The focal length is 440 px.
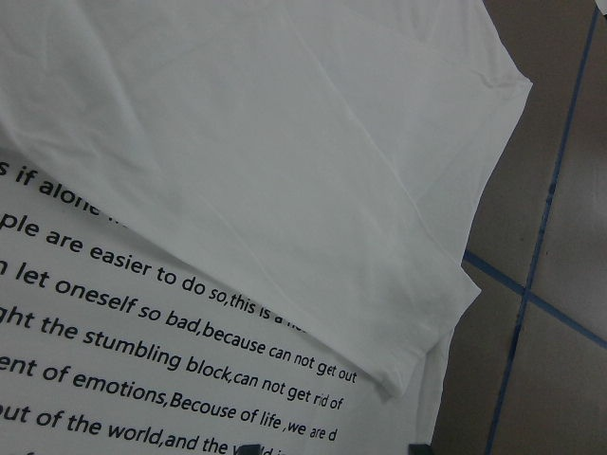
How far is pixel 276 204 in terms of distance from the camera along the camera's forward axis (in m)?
0.30

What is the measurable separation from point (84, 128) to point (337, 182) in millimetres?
170

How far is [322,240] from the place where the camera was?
1.051 feet

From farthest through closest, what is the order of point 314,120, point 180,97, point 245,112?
point 314,120 → point 245,112 → point 180,97

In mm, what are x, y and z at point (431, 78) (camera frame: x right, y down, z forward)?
(111, -133, 387)

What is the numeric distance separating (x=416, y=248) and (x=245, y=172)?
0.555 ft

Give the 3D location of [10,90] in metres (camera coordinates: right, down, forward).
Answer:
(-0.142, -0.068, 0.213)

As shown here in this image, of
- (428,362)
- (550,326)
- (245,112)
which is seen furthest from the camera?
(550,326)

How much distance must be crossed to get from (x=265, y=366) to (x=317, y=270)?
0.07 metres

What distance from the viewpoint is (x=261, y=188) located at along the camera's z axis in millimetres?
292

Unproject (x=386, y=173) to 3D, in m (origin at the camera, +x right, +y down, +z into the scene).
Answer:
(0.066, -0.045, 0.355)

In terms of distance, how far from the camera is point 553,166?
51.7cm

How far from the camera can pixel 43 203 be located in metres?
0.22

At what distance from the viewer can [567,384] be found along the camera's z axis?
0.55 m

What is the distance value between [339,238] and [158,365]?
0.493 feet

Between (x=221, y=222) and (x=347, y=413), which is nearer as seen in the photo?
(x=221, y=222)

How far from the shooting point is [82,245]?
0.23 m

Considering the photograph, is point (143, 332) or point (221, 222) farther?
point (221, 222)

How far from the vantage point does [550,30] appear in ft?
1.66

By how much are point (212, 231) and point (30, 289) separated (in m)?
0.10

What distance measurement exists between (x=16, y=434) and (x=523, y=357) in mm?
473

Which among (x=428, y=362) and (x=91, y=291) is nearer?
(x=91, y=291)

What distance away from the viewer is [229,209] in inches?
11.00
